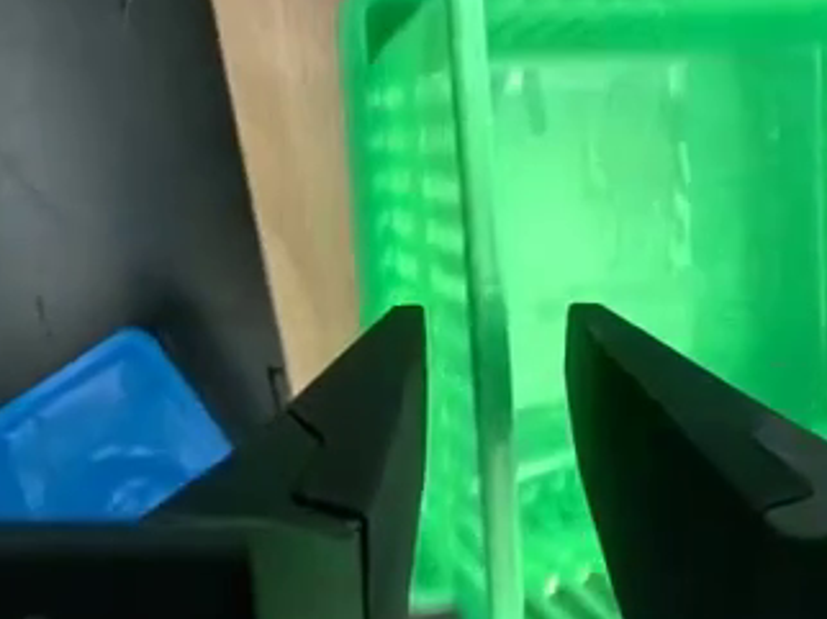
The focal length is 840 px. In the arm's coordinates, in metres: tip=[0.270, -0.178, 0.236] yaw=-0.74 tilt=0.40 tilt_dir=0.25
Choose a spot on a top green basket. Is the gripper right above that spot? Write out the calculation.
Top green basket: at (748, 240)
Spot straight below the gripper: (517, 358)
Offset right in the picture ≈ 0.091 m
Offset up in the picture ≈ 0.010 m
Picture right, in the arm's axes = (cos(yaw), sin(yaw)) = (cos(-0.74), sin(-0.74)) = (0.738, -0.674)
Picture up, in the arm's axes = (-sin(yaw), cos(yaw)) = (0.674, 0.738)
Move = offset right * picture right + offset up * picture up = 0.091 * (0.738, -0.674) + 0.010 * (0.674, 0.738) = (0.074, -0.054) m
New position = tip + move = (0.270, -0.178) + (0.074, -0.054) = (0.344, -0.232) m
Distance to move = sqrt(0.074^2 + (-0.054)^2) = 0.092 m
Lined up (within 0.02 m)? 0.092 >= 0.02, so no
